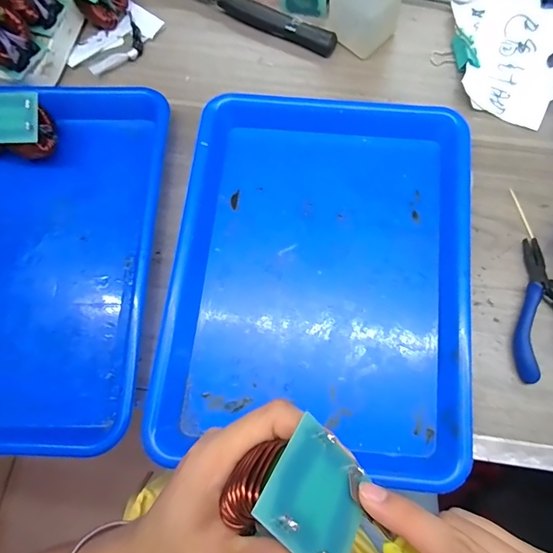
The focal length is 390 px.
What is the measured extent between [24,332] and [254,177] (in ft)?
0.819

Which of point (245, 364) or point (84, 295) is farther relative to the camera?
point (84, 295)

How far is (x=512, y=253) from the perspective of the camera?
13.31 inches

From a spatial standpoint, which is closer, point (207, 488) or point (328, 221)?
point (207, 488)

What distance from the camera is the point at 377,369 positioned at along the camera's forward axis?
32.4 centimetres

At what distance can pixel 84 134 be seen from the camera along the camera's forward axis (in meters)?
0.423

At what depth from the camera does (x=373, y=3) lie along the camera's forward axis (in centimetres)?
37.0

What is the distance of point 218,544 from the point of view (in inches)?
6.20

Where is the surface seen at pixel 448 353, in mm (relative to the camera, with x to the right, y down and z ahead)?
(144, 64, 307)

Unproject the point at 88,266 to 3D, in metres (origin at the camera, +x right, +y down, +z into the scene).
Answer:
(-0.171, -0.008, 0.391)

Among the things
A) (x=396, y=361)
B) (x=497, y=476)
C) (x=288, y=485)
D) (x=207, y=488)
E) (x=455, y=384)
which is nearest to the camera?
(x=288, y=485)

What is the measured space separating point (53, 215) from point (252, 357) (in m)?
0.241

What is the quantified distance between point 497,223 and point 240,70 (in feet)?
1.028

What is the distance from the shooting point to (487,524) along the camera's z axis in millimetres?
164

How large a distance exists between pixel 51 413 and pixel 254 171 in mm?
277

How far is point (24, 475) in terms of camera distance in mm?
1115

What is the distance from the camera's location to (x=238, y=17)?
0.458 metres

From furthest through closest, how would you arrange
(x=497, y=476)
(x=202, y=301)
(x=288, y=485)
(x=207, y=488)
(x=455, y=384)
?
(x=497, y=476) → (x=202, y=301) → (x=455, y=384) → (x=207, y=488) → (x=288, y=485)

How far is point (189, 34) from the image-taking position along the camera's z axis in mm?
465

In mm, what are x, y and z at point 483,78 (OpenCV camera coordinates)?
(215, -203, 389)

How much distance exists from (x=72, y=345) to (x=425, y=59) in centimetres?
45.3

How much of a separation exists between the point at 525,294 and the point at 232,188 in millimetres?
288

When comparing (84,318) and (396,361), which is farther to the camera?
(84,318)
